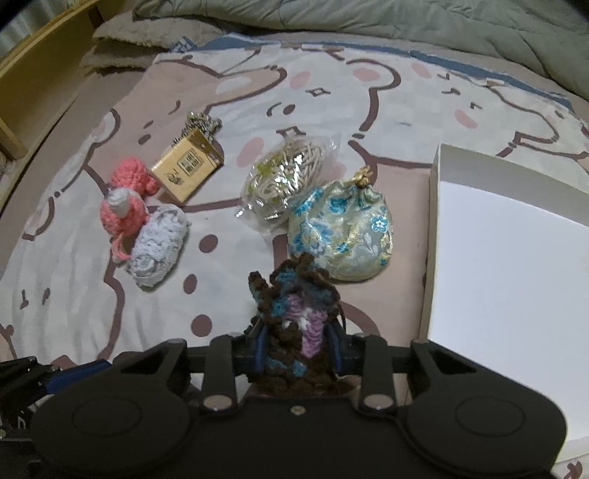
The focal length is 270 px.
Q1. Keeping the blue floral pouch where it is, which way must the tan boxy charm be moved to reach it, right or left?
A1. right

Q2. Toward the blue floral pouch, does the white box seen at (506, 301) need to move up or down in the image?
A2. up

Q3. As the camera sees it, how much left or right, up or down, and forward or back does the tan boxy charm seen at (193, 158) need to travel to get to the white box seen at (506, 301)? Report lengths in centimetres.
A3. right 30.5 cm, down 14.9 cm, back 8.2 cm

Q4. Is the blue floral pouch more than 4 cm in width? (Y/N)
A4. Y

